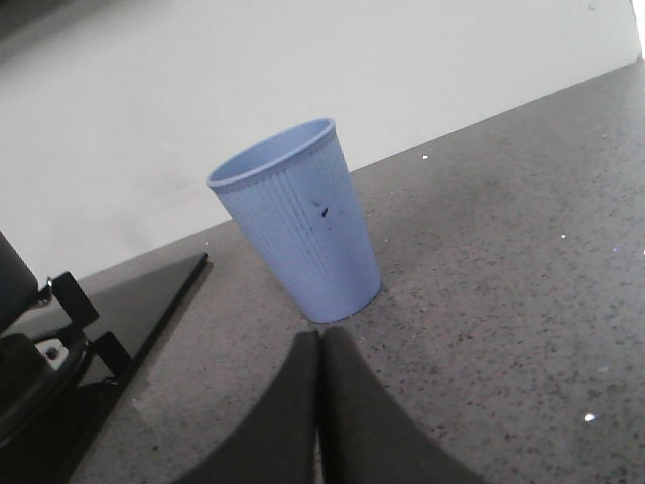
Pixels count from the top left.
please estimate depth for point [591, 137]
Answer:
39 cm
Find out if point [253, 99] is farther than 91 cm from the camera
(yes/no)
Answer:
no
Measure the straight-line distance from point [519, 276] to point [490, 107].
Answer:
32 cm
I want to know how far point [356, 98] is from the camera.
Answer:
54 cm
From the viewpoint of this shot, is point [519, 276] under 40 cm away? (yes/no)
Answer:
yes
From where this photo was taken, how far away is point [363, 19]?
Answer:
51 cm
